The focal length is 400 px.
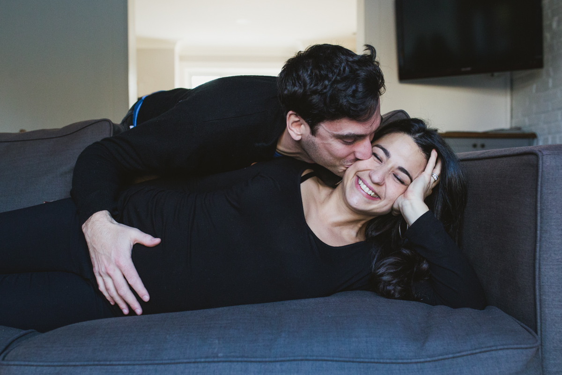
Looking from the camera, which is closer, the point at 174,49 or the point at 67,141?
the point at 67,141

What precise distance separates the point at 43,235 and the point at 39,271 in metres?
0.11

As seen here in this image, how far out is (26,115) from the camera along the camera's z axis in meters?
3.72

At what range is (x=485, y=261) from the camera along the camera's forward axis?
1.05m

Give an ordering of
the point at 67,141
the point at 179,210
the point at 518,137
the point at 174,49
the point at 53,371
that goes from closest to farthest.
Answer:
the point at 53,371 < the point at 179,210 < the point at 67,141 < the point at 518,137 < the point at 174,49

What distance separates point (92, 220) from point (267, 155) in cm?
59

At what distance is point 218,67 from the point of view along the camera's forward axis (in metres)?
7.97

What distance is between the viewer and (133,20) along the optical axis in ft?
13.4

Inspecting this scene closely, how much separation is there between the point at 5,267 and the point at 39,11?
355 centimetres

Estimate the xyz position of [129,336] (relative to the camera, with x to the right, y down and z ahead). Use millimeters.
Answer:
(-314, 309, 822)

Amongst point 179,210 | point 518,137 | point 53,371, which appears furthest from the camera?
point 518,137

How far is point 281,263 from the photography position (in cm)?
107

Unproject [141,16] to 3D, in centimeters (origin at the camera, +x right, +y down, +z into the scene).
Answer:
(-200, -245, 571)

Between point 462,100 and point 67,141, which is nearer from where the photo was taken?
point 67,141

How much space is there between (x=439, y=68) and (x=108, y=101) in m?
3.24

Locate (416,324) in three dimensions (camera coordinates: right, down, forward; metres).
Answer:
(0.30, 0.30, 0.87)

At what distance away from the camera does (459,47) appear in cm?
374

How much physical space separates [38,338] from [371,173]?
0.93 meters

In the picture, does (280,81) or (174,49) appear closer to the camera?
(280,81)

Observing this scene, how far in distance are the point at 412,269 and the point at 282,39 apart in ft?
21.3

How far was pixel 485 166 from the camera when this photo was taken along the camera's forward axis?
110 centimetres

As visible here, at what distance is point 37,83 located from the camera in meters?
3.74

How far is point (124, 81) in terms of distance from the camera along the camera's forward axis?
3922 mm
